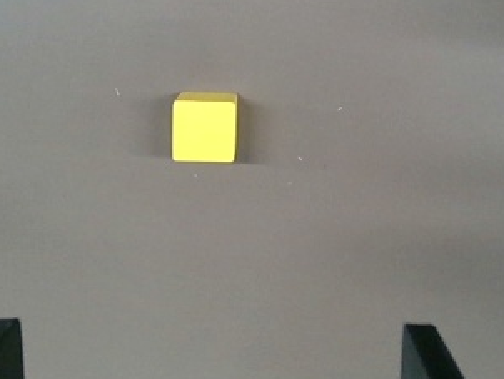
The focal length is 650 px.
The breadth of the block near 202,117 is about 2 in.
